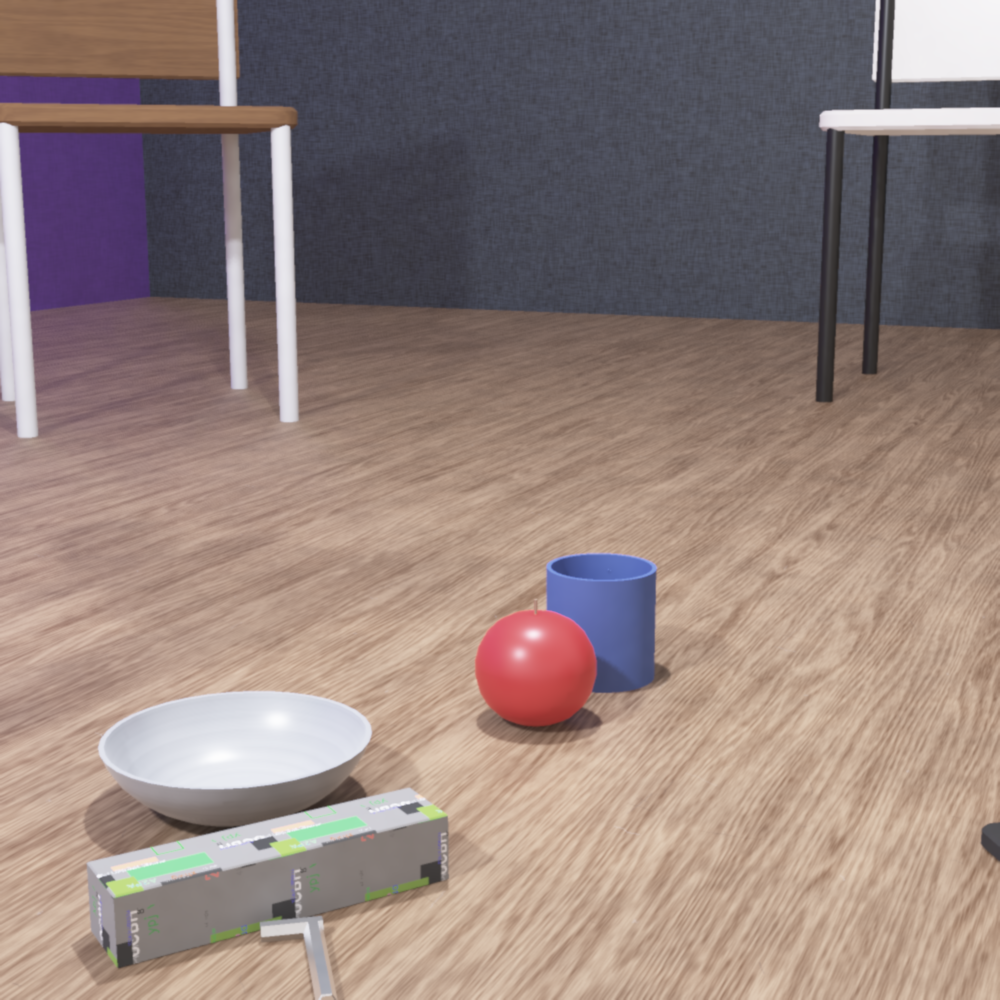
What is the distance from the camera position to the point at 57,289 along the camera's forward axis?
421.9 cm

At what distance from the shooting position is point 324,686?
1.12 metres

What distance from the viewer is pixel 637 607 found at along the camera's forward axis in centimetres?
110.2

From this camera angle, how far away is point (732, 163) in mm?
3800

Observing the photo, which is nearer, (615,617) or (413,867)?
(413,867)

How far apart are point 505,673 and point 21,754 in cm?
31.8

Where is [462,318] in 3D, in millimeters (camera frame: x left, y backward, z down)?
(96, -3909, -463)

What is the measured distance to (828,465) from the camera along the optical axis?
77.10 inches

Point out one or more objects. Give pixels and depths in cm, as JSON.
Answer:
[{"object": "box", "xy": [264, 874], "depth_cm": 75.7}, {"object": "hex key", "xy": [313, 949], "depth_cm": 72.7}]

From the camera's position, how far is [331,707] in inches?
38.01

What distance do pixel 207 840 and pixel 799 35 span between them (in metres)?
3.29

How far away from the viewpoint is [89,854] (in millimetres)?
848

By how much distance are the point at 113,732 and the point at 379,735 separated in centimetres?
18.6

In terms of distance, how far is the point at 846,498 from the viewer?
1.76m

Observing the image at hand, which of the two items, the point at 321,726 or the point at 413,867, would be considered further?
the point at 321,726

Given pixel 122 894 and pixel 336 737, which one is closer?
pixel 122 894

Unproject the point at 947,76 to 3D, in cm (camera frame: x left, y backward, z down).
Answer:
(-78.4, -268.3, -74.2)

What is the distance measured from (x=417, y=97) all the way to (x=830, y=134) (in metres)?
1.93
